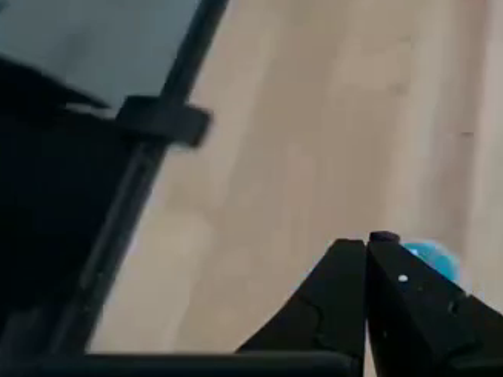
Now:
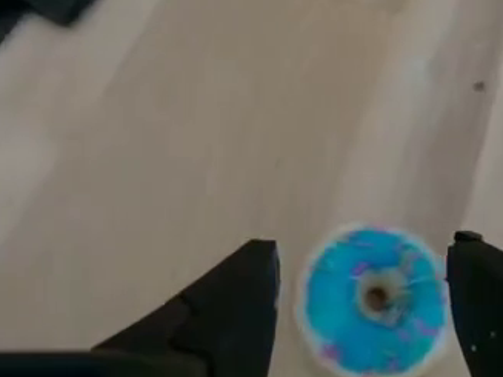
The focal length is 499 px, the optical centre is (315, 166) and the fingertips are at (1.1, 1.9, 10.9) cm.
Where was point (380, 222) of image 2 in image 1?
[413, 237]
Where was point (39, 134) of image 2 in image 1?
[195, 216]
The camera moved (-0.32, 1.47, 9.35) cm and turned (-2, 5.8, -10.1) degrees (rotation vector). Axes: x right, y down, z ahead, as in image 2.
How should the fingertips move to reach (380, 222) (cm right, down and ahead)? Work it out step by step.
Same point in image 1: (413, 237)
Lens distortion: small
With the camera's turn undone = (413, 237) rotated by (2, -5.8, 10.1) degrees = (349, 230)
Disparity in x = 349 - 380 = -31 px
Pixels from centre = 349 - 315 = 34 px
Depth = (focal length * move right - pixels from centre * move ahead) / disparity = (499 * (-0.32) - 34 * 9.35) / (-31) = (-159.68 - 317.9) / (-31) = -477.58 / (-31) = 15.4 cm
Right of the camera = (x - centre x) * depth / focal length = (380 - 315) * 15.4 / 499 = 2.0 cm
Down from the camera = (y - centre y) * depth / focal length = (222 - 166) * 15.4 / 499 = 1.7 cm
Offset = (right, down, depth) - fingertips = (2.0, 1.7, 15.4) - (1.1, 1.9, 10.9) = (0.9, -0.2, 4.5) cm
Is that point where the fingertips would close? no
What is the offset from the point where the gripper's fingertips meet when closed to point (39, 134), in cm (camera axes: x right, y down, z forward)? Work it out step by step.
Same point in image 1: (195, 216)
Lens distortion: small
With the camera's turn undone = (195, 216) rotated by (2, -5.8, 10.1) degrees = (135, 173)
Disparity in x = 135 - 39 = 96 px
Pixels from centre = 135 - 315 = -180 px
Depth = (focal length * move right - pixels from centre * move ahead) / disparity = (499 * (-0.32) - (-180) * 9.35) / 96 = (-159.68 - (-1683)) / 96 = 1523.32 / 96 = 15.9 cm
Right of the camera = (x - centre x) * depth / focal length = (39 - 315) * 15.9 / 499 = -8.8 cm
Down from the camera = (y - centre y) * depth / focal length = (134 - 166) * 15.9 / 499 = -1.0 cm
Offset = (right, down, depth) - fingertips = (-8.8, -1.0, 15.9) - (1.1, 1.9, 10.9) = (-9.9, -2.9, 5.0) cm
Is that point where the fingertips would close? no
